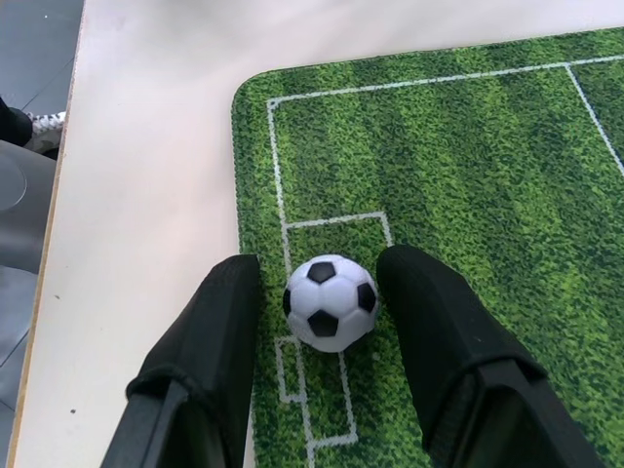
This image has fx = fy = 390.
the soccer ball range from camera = 8 centimeters
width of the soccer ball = 2 centimeters
